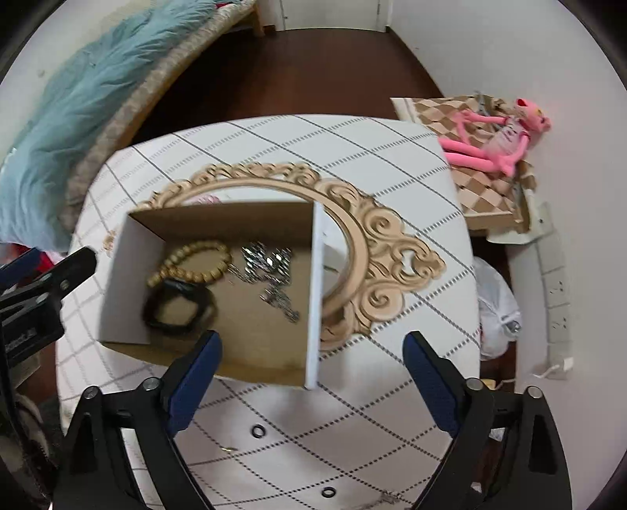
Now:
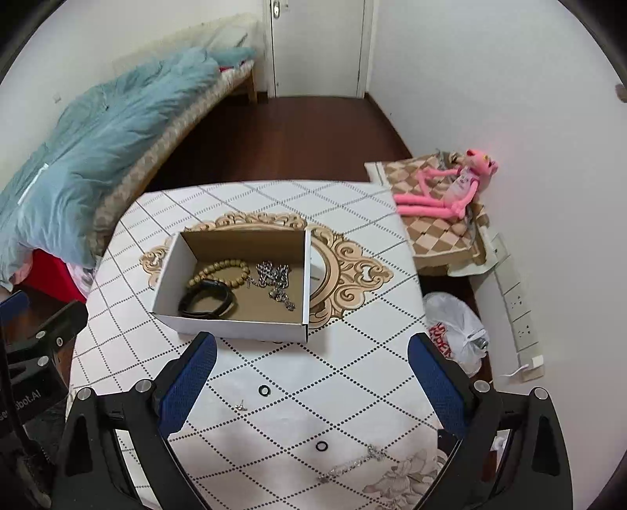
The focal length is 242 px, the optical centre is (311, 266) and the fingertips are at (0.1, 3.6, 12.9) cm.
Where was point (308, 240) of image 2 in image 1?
[320, 211]
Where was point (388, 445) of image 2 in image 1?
[405, 490]
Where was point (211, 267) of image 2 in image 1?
[180, 253]
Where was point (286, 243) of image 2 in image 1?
[286, 217]
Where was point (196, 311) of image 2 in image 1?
[163, 320]
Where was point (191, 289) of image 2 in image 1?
[154, 288]
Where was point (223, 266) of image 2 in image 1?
[196, 250]
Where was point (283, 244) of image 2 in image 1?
[282, 218]
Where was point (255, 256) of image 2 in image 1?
[240, 234]
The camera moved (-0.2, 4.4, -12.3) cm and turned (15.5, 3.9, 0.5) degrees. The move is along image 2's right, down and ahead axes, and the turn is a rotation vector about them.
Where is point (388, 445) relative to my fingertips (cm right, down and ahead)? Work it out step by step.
Same point in image 1: (405, 490)
Lens distortion: too large to triangulate
Estimated depth ≈ 21.0 cm
Right of the camera ≈ 8.7 cm
Down from the camera ≈ 20.4 cm
Offset = (right, down, depth) - fingertips = (8.7, 20.4, 21.0) - (0.1, 3.6, 12.9) = (8.6, 16.8, 8.1) cm
Is that point where the fingertips would close? no
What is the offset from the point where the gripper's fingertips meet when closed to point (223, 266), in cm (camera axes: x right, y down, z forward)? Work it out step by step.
Same point in image 1: (196, 250)
Lens distortion: small
Corrected for the turn = (196, 250) rotated by (-15.5, -3.9, -0.5) degrees = (173, 318)
Parallax in y = 318 - 266 = 52 px
Pixels from centre = 318 - 266 = 52 px
Depth = (focal length × move down - pixels from centre × move ahead) / parallax = (242 × 4.4 - 52 × (-12.3)) / 52 = (1064.8 - (-639.6)) / 52 = 1704.4 / 52 = 32.8 cm
Right of the camera ≈ -12.4 cm
Down from the camera ≈ 0.0 cm
Offset = (right, down, depth) - fingertips = (-12.4, 0.0, 32.8) - (0.1, 3.6, 12.9) = (-12.5, -3.6, 19.9) cm
Is that point where the fingertips would close? no
